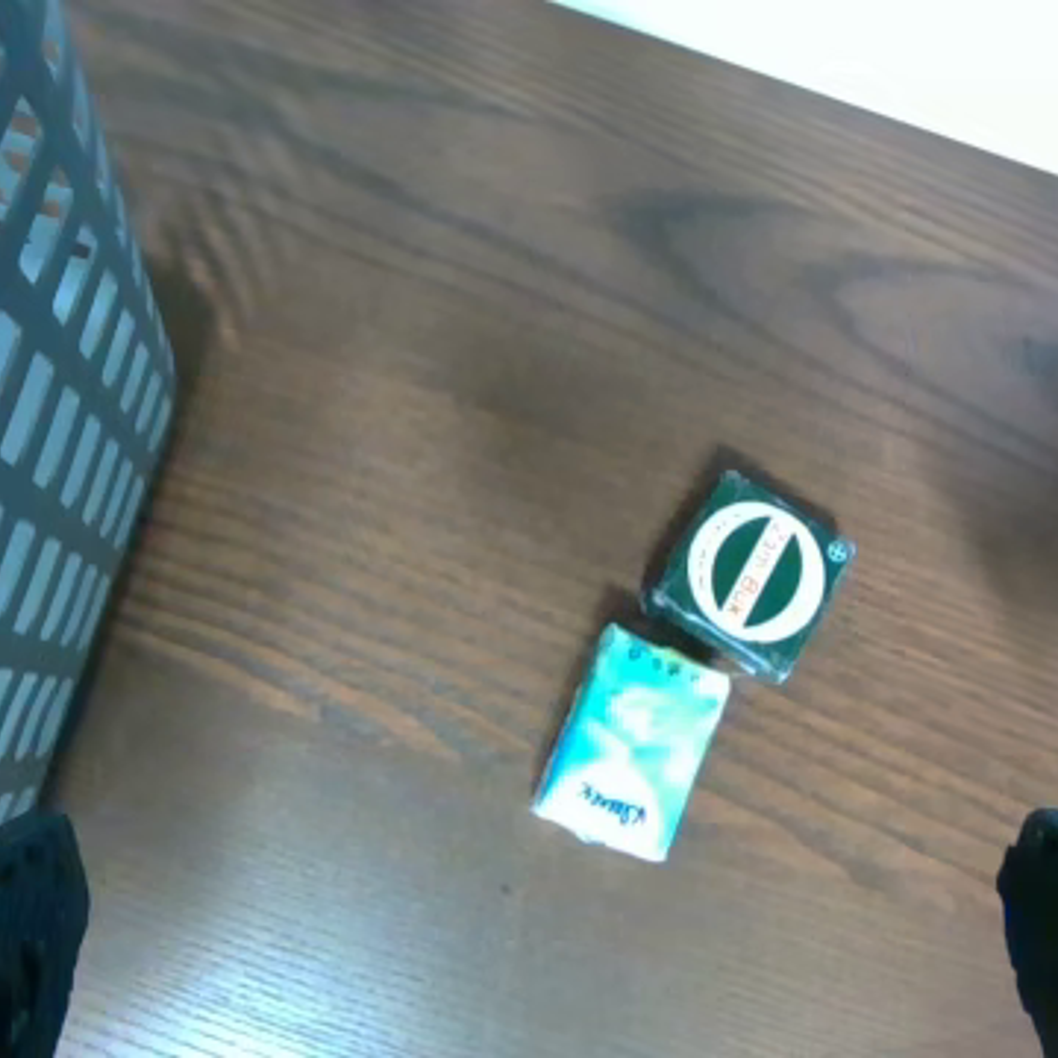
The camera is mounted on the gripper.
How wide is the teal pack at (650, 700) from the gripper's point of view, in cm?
5.0 cm.
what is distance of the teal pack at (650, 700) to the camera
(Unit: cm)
35.5 cm.
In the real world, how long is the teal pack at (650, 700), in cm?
7.6 cm.
